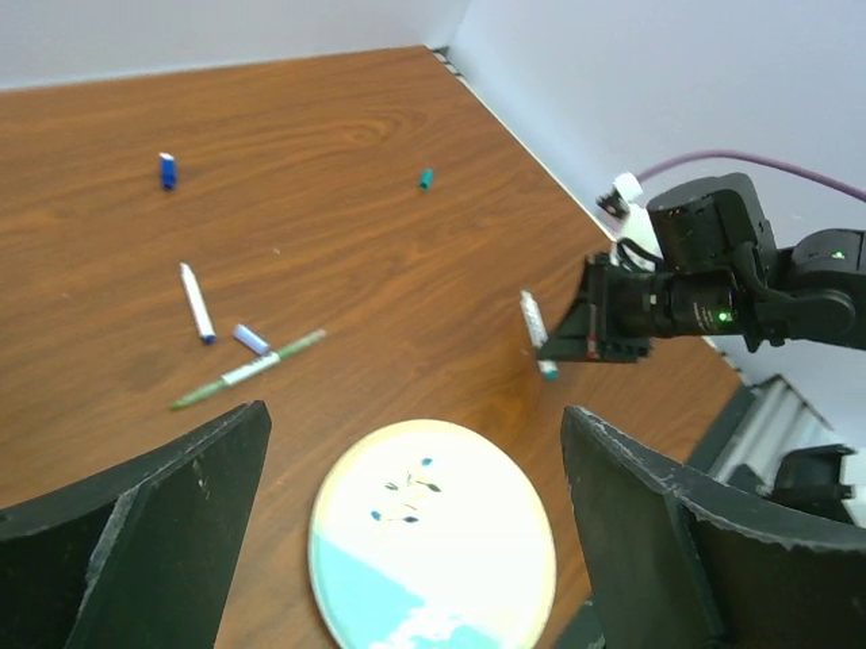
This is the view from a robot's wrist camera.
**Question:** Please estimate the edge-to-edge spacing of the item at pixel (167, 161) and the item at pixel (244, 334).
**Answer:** 6.6 in.

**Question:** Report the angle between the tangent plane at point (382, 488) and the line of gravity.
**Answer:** 89°.

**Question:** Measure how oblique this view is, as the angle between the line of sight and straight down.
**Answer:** 40°.

